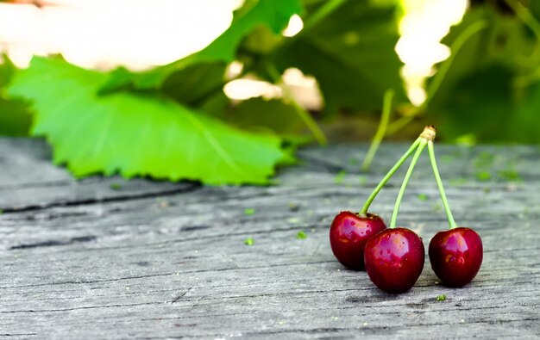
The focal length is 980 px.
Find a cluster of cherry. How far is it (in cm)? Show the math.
Location: (405, 244)
Edges: (331, 227), (481, 250)
Apparent size = √((481 - 331)² + (250 - 227)²) = 152 px
Real size ≈ 5.7 cm
Depth = focal length × real size / apparent size = 980 × 5.7 / 152 = 36.8 cm
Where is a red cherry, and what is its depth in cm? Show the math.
Location: (394, 259)
Edges: (387, 292), (401, 228)
Apparent size = √((401 - 387)² + (292 - 228)²) = 66 px
Real size ≈ 2.4 cm
Depth = focal length × real size / apparent size = 980 × 2.4 / 66 = 35.6 cm
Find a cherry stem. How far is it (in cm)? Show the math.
Location: (440, 186)
Edges: (428, 142), (453, 228)
Apparent size = √((453 - 428)² + (228 - 142)²) = 90 px
Real size ≈ 3.4 cm
Depth = focal length × real size / apparent size = 980 × 3.4 / 90 = 37.0 cm
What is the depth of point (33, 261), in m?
0.404
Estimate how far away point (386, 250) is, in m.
0.361
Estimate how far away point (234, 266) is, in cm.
39.8
